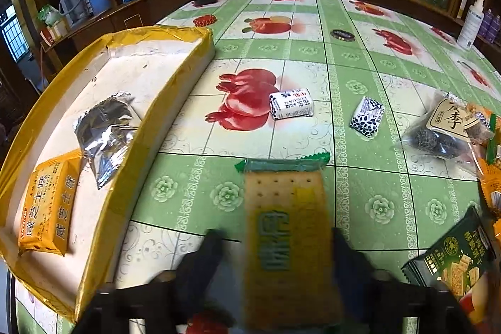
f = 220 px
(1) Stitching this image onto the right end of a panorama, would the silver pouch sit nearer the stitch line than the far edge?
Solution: yes
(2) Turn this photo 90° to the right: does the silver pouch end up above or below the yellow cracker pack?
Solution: above
